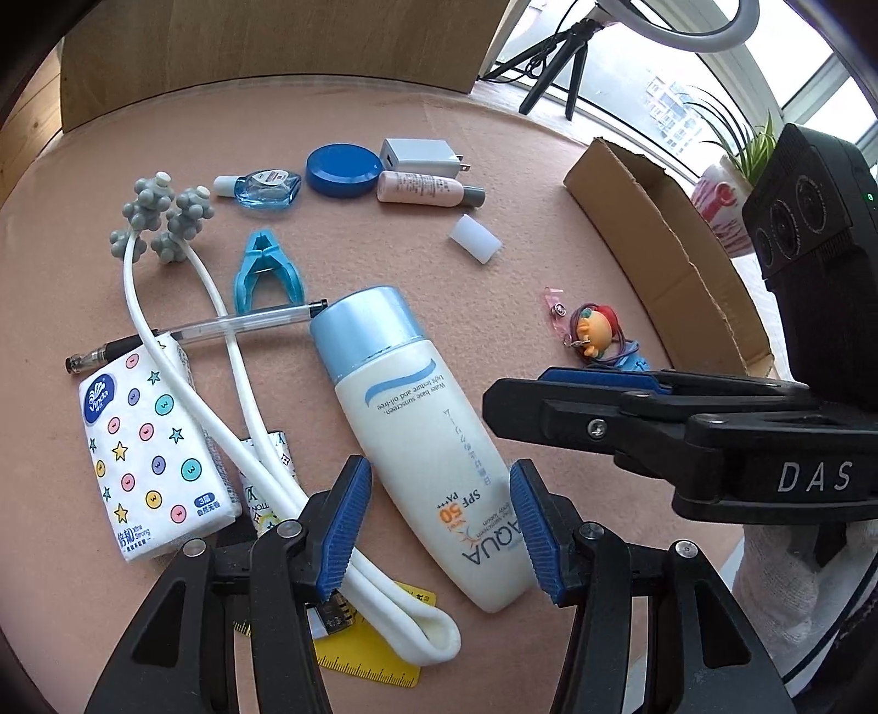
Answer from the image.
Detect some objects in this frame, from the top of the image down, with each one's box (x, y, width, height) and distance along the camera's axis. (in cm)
white power adapter: [379, 138, 91, 40], 19.2 cm
cardboard box: [564, 139, 210, 238], 19.1 cm
small blue bottle: [213, 169, 88, 40], 14.9 cm
blue plastic clip: [234, 228, 71, 86], 13.6 cm
white sunscreen bottle: [310, 286, 226, 326], 11.7 cm
orange keychain: [544, 288, 95, 78], 18.5 cm
black clear pen: [65, 299, 263, 75], 12.8 cm

